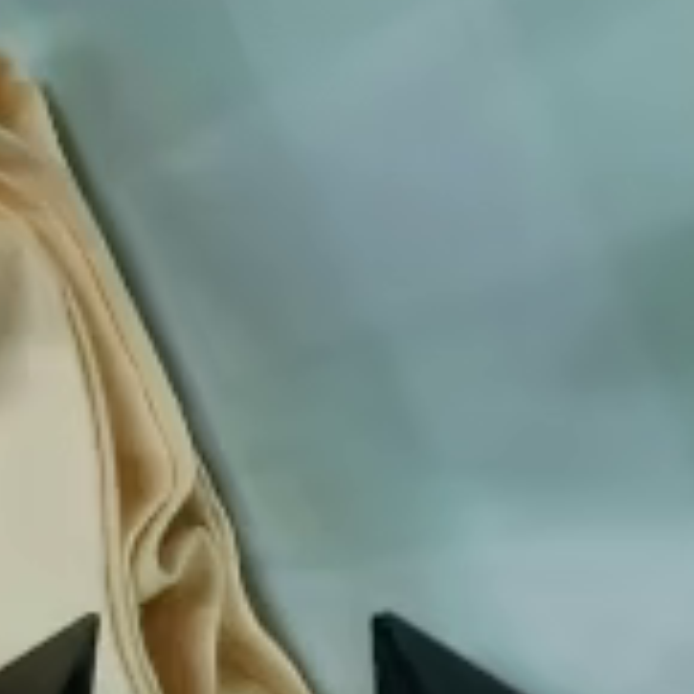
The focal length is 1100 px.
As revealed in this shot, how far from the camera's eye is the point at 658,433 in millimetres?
175

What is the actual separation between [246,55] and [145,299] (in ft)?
0.188

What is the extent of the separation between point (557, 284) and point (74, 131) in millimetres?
100

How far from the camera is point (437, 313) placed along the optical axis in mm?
187

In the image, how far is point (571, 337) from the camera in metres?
0.176

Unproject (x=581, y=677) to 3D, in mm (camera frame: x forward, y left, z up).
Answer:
(199, -42, -60)

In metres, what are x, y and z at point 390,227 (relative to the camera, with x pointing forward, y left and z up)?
(0.185, -0.007, 0.020)

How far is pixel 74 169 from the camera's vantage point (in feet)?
0.715

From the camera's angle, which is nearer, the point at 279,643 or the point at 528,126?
the point at 528,126

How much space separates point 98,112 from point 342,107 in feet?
0.178

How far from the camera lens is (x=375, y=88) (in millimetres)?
177

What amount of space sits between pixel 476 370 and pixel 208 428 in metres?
0.065

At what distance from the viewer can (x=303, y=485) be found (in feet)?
0.715

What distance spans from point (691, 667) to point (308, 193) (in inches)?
4.03

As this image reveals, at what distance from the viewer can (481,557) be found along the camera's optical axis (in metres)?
0.201

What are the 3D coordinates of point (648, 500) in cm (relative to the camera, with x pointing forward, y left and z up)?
(17.9, -4.8, -2.5)

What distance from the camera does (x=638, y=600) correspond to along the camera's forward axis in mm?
187

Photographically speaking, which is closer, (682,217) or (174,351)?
(682,217)

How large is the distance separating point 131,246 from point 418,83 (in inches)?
2.87

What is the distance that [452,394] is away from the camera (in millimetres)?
191

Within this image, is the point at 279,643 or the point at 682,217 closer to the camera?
the point at 682,217
